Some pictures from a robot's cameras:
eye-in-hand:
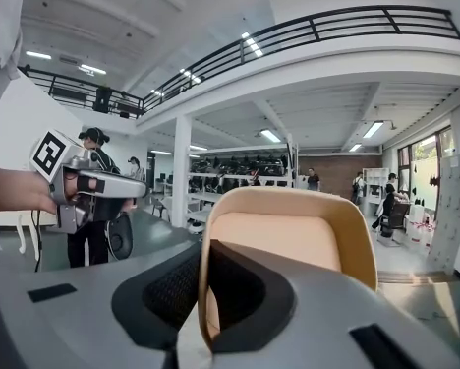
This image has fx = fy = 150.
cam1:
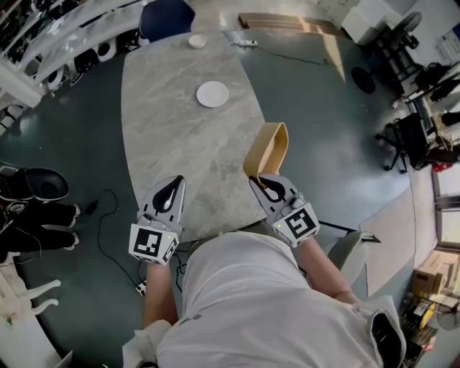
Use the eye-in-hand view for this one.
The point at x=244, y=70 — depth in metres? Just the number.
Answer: 1.79
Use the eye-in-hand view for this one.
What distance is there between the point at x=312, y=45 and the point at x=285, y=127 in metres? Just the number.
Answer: 2.56
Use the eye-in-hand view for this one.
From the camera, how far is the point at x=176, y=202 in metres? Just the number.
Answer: 2.82
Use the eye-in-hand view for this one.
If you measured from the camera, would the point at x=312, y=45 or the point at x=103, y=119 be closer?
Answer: point at x=312, y=45
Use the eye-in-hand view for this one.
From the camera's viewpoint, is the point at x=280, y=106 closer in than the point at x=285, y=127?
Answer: Yes.
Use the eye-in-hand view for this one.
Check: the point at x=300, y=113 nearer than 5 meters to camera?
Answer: Yes.
